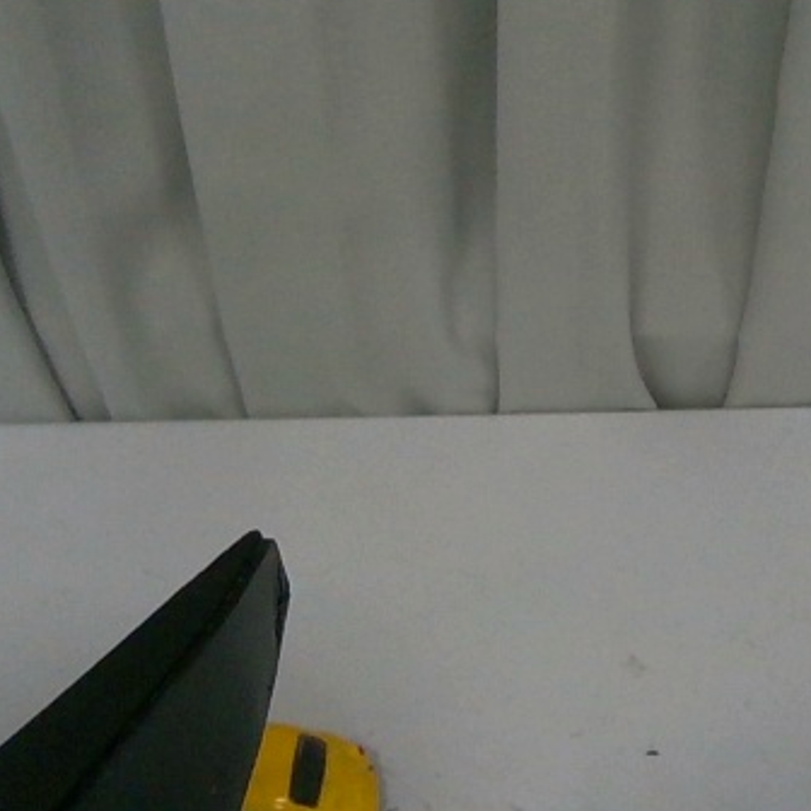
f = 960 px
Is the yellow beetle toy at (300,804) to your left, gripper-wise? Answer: yes
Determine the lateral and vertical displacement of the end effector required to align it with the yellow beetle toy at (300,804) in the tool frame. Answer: Move 9.2 cm to the left and 22.9 cm down.
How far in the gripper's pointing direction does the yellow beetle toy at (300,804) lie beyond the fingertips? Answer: About 11.9 cm along the axis.
